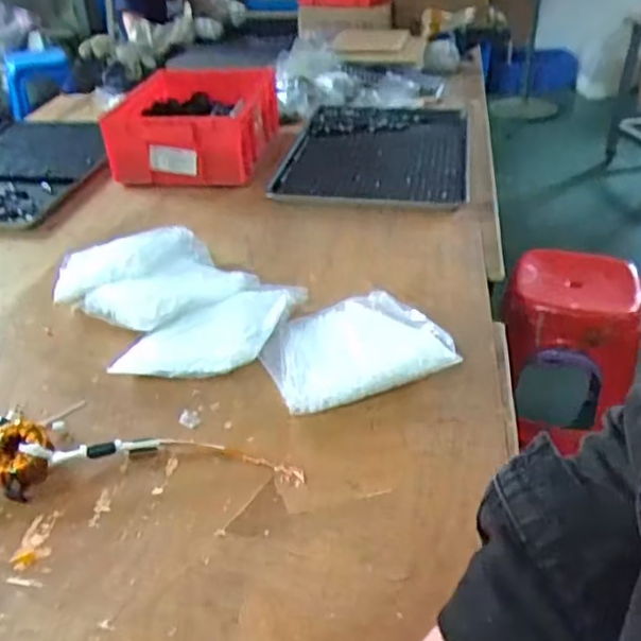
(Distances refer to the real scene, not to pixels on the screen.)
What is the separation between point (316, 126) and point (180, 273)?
748mm

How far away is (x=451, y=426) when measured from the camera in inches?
30.87

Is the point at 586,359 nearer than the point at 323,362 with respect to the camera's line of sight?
No

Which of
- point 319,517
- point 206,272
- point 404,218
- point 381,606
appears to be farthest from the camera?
point 404,218

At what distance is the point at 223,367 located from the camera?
841 mm

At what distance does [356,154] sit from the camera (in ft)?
4.897

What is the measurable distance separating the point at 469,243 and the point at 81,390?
26.61 inches

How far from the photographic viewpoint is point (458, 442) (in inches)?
30.08

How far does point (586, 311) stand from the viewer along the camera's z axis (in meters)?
1.457

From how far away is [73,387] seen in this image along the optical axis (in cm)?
85.7

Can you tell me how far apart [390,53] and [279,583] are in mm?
1696

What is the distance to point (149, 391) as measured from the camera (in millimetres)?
836

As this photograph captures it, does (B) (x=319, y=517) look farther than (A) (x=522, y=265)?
No

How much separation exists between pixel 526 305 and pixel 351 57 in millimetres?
913

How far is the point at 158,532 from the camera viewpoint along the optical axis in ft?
2.238

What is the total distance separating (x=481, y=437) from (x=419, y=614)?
23.7 cm

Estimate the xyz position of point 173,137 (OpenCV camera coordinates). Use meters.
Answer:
(-0.290, -0.361, 1.324)

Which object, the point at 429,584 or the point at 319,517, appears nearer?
the point at 429,584

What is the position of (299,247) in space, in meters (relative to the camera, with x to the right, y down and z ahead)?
(-0.035, -0.121, 1.120)

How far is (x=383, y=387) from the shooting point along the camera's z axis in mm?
826

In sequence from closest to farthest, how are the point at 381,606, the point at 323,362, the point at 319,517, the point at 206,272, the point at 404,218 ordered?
1. the point at 381,606
2. the point at 319,517
3. the point at 323,362
4. the point at 206,272
5. the point at 404,218

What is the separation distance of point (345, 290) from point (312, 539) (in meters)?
0.447

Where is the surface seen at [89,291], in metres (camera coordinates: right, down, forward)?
(-0.344, -0.044, 1.001)
